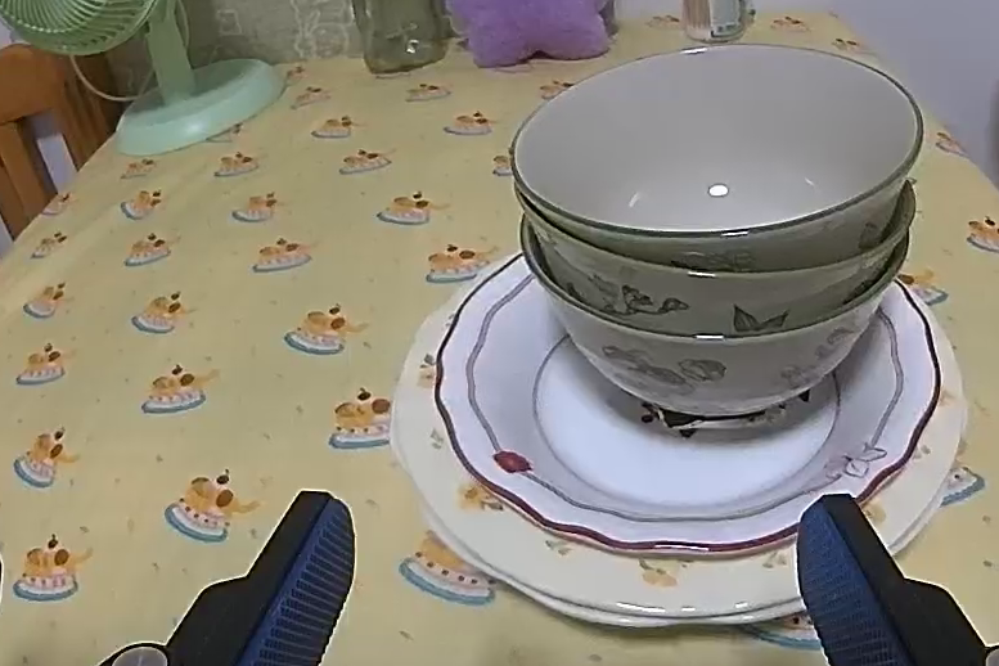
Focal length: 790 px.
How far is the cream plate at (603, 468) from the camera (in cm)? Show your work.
Real size: about 16.1 cm
Edges: (435, 396), (921, 432)
Apparent size = sqrt((921 - 435)^2 + (432 - 396)^2) = 487 px
Distance = focal length * real size / apparent size = 790 * 16.1 / 487 = 26.1 cm
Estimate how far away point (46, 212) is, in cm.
54.9
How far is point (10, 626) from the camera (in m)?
0.248
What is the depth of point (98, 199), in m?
0.557
